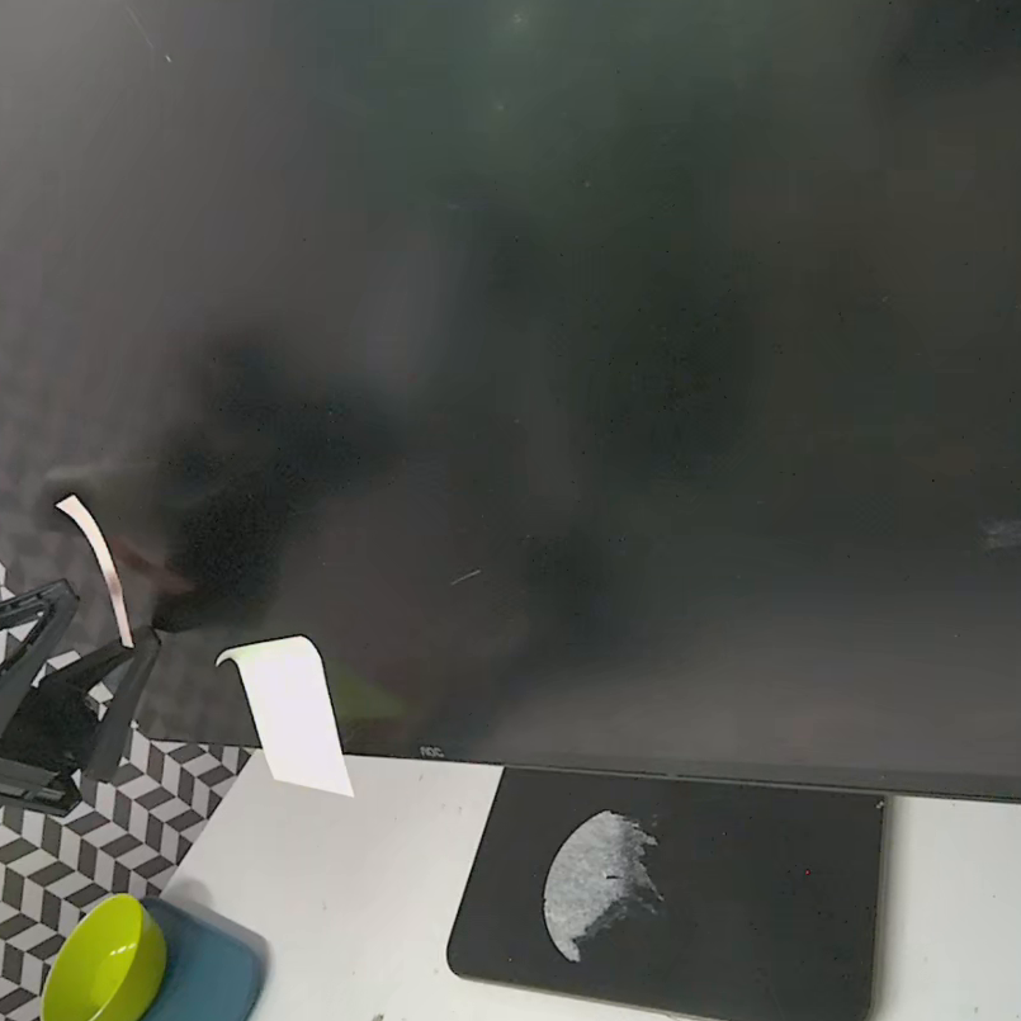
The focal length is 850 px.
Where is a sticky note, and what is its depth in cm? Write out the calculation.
Position in the image: (278, 666)
Endpoints: (264, 641), (298, 785)
Span in pixels = √((298 − 264)² + (785 − 641)²) = 148 px
Actual span ≈ 6.5 cm
Distance from the camera = focal length × actual span / span in pixels = 850 × 6.5 / 148 = 37.3 cm
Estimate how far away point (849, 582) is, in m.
0.20
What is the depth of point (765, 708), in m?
0.24
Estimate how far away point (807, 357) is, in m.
0.17
